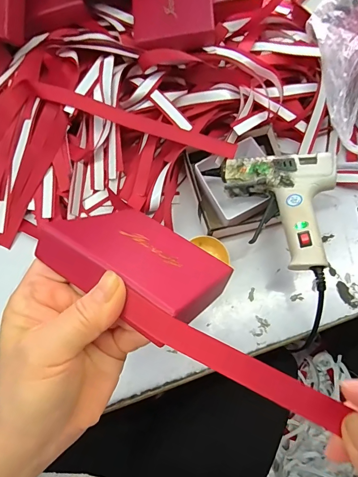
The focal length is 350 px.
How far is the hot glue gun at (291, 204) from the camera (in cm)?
35.1
